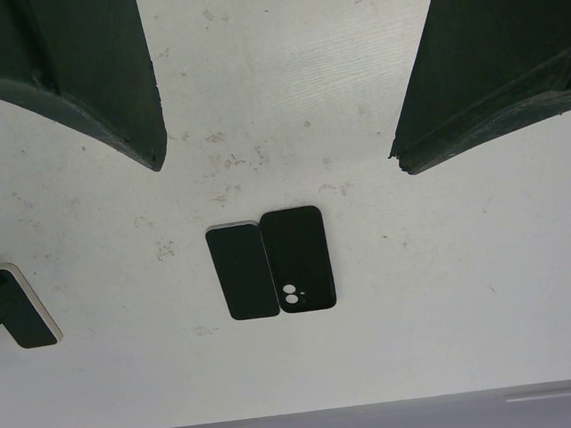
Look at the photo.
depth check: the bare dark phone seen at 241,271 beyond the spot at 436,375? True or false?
False.
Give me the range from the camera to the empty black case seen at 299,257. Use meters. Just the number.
0.487
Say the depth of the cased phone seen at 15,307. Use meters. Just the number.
0.536
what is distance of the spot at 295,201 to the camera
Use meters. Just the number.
0.457
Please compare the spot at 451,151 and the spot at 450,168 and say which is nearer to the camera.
spot at 451,151
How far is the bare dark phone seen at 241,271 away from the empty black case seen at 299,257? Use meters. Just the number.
0.078
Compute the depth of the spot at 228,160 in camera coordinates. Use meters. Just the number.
0.436
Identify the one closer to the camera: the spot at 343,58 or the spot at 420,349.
spot at 343,58
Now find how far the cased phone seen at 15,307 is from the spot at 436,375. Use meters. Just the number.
0.622
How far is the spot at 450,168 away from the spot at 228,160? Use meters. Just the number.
0.245
